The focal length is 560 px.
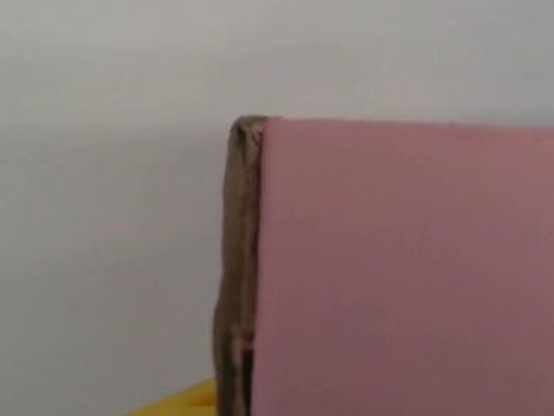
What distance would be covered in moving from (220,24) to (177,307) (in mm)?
147

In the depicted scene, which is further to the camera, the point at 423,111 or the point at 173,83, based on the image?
the point at 423,111

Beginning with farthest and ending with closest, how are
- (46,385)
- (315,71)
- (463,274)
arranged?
(315,71), (46,385), (463,274)

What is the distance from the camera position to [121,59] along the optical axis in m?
0.247

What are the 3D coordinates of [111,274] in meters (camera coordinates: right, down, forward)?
(-0.060, 0.024, 0.200)

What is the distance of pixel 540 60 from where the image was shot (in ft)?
1.085

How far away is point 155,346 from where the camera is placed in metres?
0.192

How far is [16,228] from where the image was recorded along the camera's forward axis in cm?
19.7

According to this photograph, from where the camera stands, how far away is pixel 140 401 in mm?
182

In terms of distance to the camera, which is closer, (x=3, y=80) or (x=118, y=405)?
(x=118, y=405)

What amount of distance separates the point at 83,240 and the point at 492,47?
9.89 inches

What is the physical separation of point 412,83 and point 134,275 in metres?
0.176

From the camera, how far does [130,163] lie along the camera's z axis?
22.4 cm

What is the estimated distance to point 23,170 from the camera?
0.209 m

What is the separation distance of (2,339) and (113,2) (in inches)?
6.53

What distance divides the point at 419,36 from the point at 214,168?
15.3 centimetres

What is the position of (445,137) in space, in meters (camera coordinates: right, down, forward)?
(0.017, -0.007, 0.056)

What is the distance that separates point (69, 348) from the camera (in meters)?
0.183

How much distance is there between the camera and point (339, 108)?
269mm

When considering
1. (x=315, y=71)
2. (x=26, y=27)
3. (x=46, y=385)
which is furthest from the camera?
(x=315, y=71)

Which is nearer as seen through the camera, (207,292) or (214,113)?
(207,292)

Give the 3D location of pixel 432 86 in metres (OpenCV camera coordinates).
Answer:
(0.081, -0.064, 0.295)

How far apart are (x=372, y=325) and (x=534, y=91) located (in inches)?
12.00
